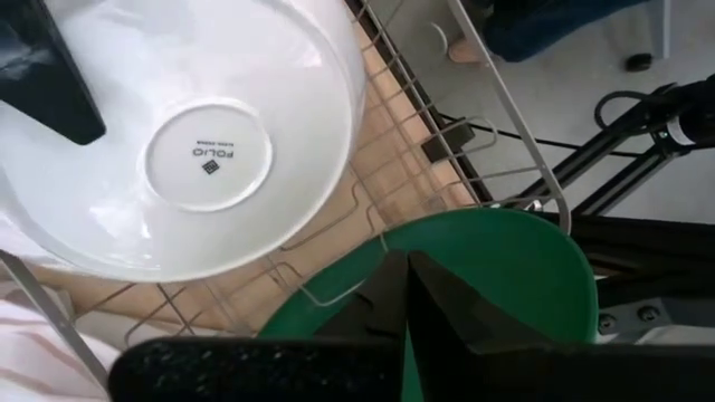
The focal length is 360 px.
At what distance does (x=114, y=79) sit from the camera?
0.148 m

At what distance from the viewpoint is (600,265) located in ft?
0.754

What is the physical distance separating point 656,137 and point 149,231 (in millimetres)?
481

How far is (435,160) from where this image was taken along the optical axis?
37.3cm

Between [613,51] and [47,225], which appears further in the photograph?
[613,51]

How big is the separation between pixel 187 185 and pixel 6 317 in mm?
247

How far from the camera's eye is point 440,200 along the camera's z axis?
379 mm

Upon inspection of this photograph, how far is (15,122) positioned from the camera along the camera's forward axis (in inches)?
5.71

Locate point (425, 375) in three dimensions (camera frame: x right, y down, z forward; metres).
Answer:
(0.014, 0.038, 0.079)

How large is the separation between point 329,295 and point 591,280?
22.5 cm

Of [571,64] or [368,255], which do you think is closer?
[368,255]

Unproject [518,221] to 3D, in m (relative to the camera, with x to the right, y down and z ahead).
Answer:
(0.114, 0.012, 0.259)

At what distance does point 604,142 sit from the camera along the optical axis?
393mm

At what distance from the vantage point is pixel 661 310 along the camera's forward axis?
0.186 meters

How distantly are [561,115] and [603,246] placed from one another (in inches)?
35.10

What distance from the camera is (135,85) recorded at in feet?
0.501

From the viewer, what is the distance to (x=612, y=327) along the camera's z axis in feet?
0.653

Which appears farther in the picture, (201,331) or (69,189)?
(201,331)

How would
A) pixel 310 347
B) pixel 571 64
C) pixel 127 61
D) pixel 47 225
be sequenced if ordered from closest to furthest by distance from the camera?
pixel 310 347, pixel 127 61, pixel 47 225, pixel 571 64

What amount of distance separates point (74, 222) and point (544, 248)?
260 millimetres

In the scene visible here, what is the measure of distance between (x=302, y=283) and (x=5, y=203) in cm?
25.7

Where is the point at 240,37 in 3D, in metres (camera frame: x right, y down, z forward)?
(-0.051, -0.071, 0.152)

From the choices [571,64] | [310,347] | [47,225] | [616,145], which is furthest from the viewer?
[571,64]
